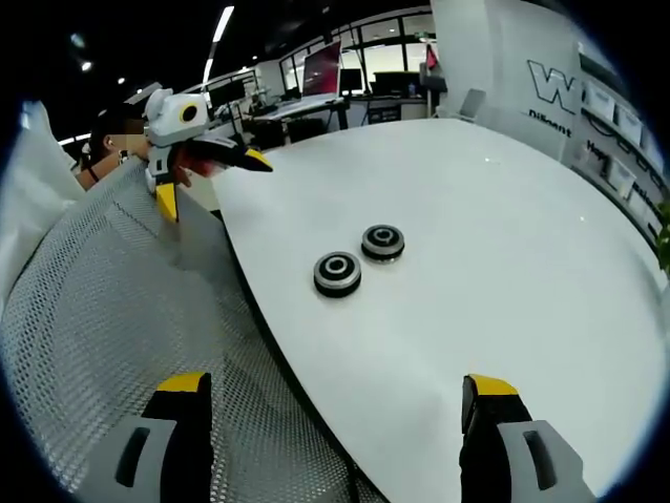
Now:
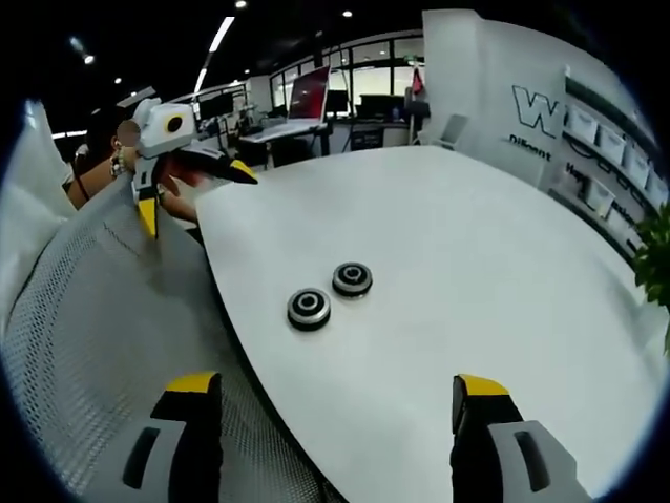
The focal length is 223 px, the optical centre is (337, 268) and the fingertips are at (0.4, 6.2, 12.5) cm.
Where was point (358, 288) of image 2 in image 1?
[390, 250]
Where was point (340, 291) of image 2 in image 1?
[370, 254]
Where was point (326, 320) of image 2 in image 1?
[356, 285]
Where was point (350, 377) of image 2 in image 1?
[382, 347]
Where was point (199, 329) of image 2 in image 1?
[217, 300]
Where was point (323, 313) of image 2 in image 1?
[353, 277]
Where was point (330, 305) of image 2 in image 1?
[360, 268]
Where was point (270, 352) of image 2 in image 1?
[295, 321]
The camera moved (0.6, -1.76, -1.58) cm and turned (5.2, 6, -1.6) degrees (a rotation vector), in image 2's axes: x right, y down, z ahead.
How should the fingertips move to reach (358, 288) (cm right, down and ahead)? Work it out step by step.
In image 1: (390, 250)
Lens distortion: small
Corrected for the turn = (390, 250) rotated by (-5.2, -6, 1.6) degrees = (366, 272)
Shift in y = 272 − 288 = -16 px
Pixels from centre = 272 − 268 = 4 px
Depth = (focal length × move down − pixels from centre × move ahead) / shift = (223 × (-1.76) − 4 × (-1.58)) / (-16) = (-392.48 − (-6.32)) / (-16) = -386.16 / (-16) = 24.1 cm
Right of the camera = (x − centre x) × depth / focal length = (358 − 337) × 24.1 / 223 = 2.3 cm
Down from the camera = (y − centre y) × depth / focal length = (288 − 268) × 24.1 / 223 = 2.2 cm
Offset = (right, down, depth) − fingertips = (2.3, 2.2, 24.1) − (0.4, 6.2, 12.5) = (1.9, -4.0, 11.6) cm
Between the fingers? no
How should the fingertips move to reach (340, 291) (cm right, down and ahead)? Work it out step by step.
In image 1: (370, 254)
Lens distortion: small
Corrected for the turn = (370, 254) rotated by (-5.2, -6, 1.6) degrees = (346, 275)
Shift in y = 275 − 291 = -16 px
Pixels from centre = 275 − 268 = 7 px
Depth = (focal length × move down − pixels from centre × move ahead) / shift = (223 × (-1.76) − 7 × (-1.58)) / (-16) = (-392.48 − (-11.06)) / (-16) = -381.42 / (-16) = 23.8 cm
Right of the camera = (x − centre x) × depth / focal length = (340 − 337) × 23.8 / 223 = 0.3 cm
Down from the camera = (y − centre y) × depth / focal length = (291 − 268) × 23.8 / 223 = 2.5 cm
Offset = (right, down, depth) − fingertips = (0.3, 2.5, 23.8) − (0.4, 6.2, 12.5) = (-0.1, -3.7, 11.3) cm
Between the fingers? no
